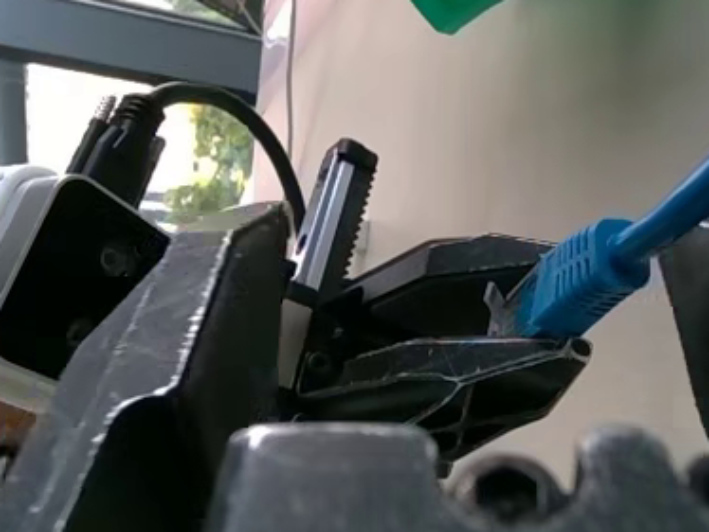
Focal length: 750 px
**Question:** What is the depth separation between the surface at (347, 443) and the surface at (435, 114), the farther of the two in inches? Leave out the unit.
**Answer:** 11.3

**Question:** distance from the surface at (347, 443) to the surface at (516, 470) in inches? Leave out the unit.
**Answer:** 0.6

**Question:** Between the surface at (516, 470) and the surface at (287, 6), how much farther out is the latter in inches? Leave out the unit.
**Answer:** 27.1

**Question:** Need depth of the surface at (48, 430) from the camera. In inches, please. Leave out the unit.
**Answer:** 2.5

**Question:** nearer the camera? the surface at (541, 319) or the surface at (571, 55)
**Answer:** surface at (541, 319)

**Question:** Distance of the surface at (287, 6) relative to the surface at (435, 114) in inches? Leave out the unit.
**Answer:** 18.1

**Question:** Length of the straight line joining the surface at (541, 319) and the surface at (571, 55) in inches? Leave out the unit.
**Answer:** 6.3

